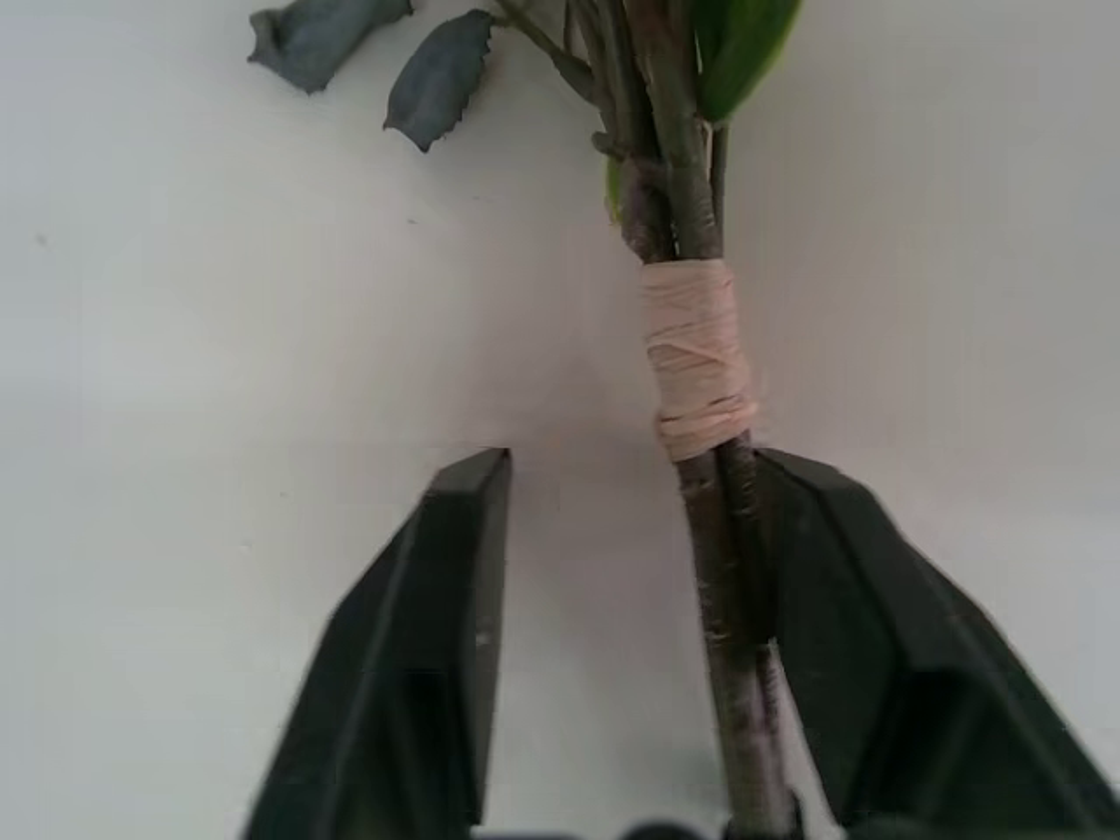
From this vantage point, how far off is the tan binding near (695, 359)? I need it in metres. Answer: I'd say 0.088 metres.
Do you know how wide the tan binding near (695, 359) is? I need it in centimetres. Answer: About 1.2 centimetres across.
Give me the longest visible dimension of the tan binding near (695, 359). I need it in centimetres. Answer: I'd guess 2.4 centimetres.
